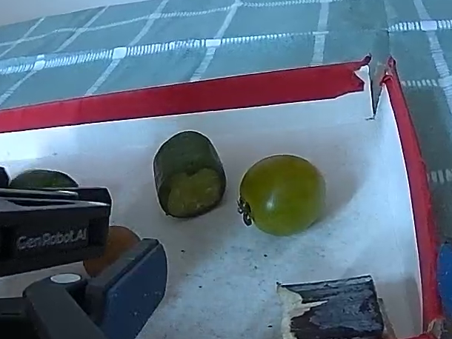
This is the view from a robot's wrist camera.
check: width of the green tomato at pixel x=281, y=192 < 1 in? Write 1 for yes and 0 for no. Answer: 0
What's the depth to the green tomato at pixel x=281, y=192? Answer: The green tomato at pixel x=281, y=192 sits about 22.6 cm away.
